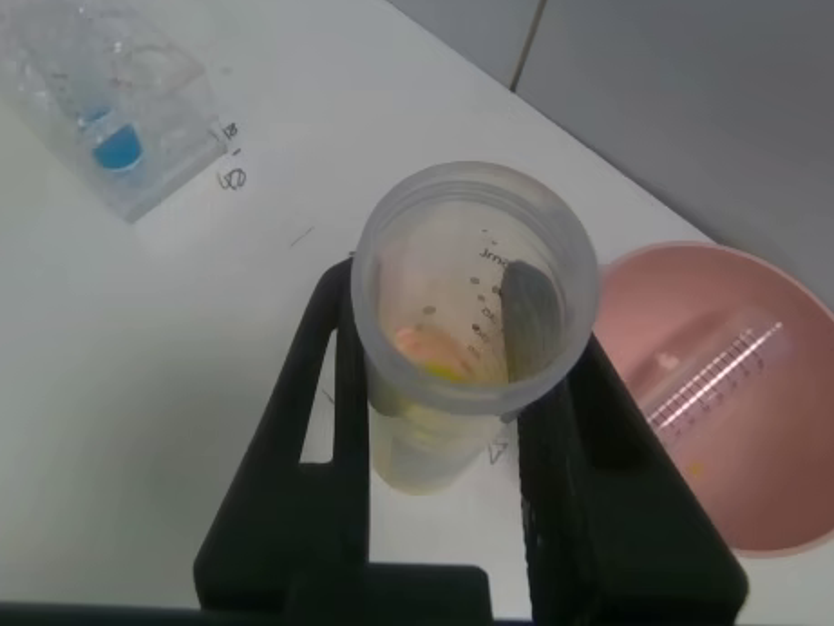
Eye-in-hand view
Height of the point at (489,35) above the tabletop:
3 cm.
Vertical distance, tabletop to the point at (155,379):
0 cm.
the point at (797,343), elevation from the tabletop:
5 cm.
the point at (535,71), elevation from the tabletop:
3 cm.
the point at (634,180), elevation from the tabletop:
0 cm.
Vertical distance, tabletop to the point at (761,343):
4 cm.
